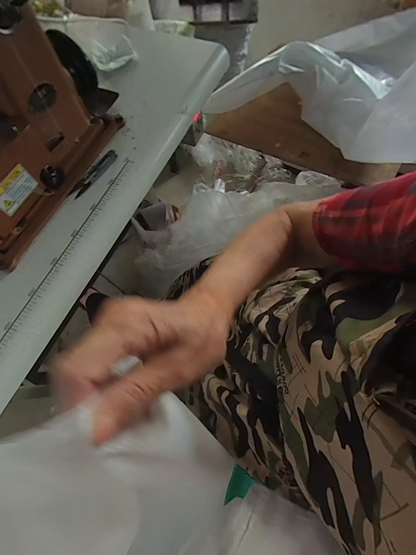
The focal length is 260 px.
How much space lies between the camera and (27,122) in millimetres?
363

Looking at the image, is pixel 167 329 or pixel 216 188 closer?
pixel 167 329

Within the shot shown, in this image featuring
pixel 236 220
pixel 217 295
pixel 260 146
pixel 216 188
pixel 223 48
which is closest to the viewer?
pixel 217 295

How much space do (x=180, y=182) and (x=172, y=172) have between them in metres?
0.08

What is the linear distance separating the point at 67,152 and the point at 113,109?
13.9 centimetres

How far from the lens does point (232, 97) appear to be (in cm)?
69.6

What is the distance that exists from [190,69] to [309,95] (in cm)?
32.9

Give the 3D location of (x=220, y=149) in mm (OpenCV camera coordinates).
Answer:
(62, -628, 1282)

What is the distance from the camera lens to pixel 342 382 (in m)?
0.22

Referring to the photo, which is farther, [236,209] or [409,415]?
[236,209]

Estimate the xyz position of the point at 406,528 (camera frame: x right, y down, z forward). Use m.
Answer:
(0.125, 0.158, 0.164)

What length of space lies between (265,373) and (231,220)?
1.887ft

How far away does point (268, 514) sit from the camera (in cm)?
33.7

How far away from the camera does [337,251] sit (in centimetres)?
26.2

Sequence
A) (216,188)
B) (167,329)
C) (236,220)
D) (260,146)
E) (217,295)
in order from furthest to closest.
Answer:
(216,188), (236,220), (260,146), (217,295), (167,329)

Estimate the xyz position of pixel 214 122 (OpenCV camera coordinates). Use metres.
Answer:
(0.019, -0.491, 0.824)

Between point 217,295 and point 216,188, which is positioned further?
point 216,188

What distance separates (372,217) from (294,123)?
2.064 ft

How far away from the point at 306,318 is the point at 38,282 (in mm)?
358

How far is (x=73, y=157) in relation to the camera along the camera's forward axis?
43.7 cm

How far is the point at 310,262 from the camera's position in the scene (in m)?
0.36

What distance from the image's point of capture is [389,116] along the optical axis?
1.694 feet

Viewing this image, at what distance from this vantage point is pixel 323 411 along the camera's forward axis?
241mm
